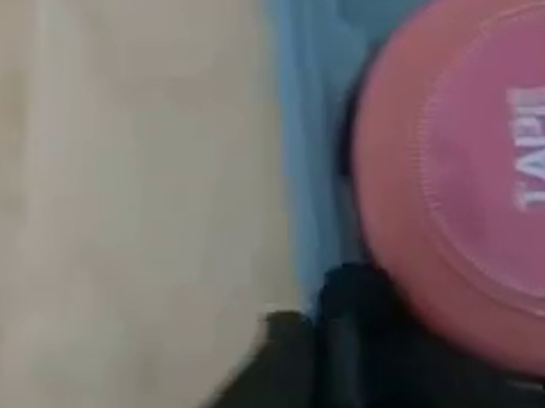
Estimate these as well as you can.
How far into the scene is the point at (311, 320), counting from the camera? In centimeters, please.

The depth is 10 cm.

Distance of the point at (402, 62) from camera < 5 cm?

No

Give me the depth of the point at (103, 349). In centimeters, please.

Close to 13 cm.

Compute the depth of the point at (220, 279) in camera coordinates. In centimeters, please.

Roughly 13 cm from the viewpoint.

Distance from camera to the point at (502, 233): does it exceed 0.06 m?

Yes

